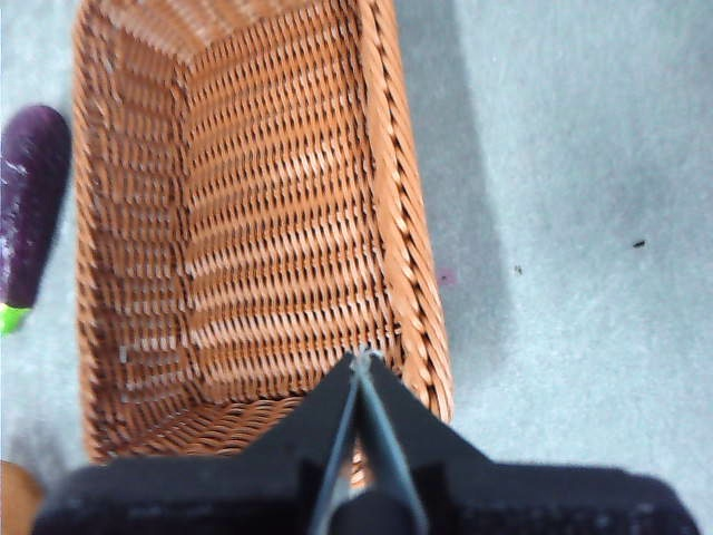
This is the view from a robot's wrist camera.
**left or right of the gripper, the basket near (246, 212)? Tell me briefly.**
Measured against the claw, the basket near (246, 212) lies left.

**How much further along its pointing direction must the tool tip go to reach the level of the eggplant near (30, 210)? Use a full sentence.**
Only counting the approach direction, the eggplant near (30, 210) is forward of the fingertip plane by 23 cm.

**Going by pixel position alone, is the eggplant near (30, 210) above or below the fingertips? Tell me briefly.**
In the picture, the eggplant near (30, 210) is above the fingertips.

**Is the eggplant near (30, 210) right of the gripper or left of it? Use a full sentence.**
To bring the tool in line with the eggplant near (30, 210), nudge it left.

